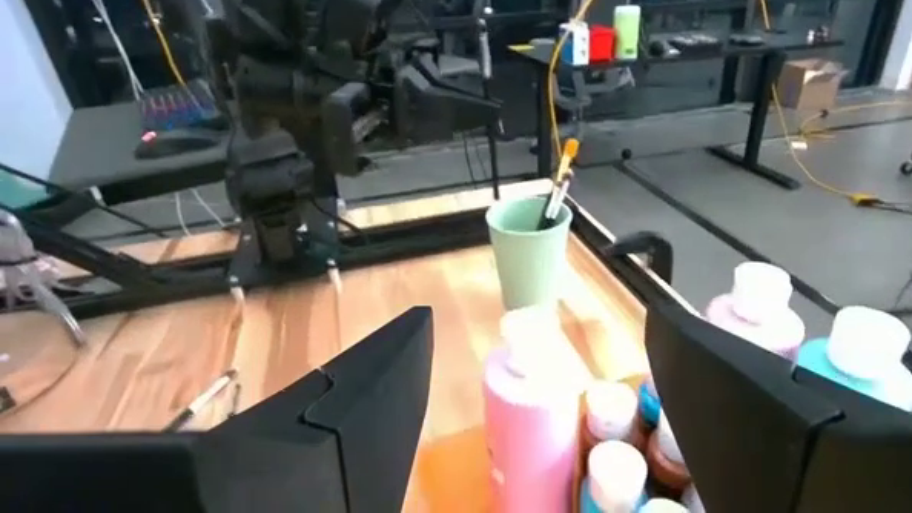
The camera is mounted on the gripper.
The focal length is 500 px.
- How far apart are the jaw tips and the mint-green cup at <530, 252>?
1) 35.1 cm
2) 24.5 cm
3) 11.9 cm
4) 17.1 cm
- 1)
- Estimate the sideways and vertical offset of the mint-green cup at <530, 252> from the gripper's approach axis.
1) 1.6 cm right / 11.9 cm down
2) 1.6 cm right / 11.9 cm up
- 1)
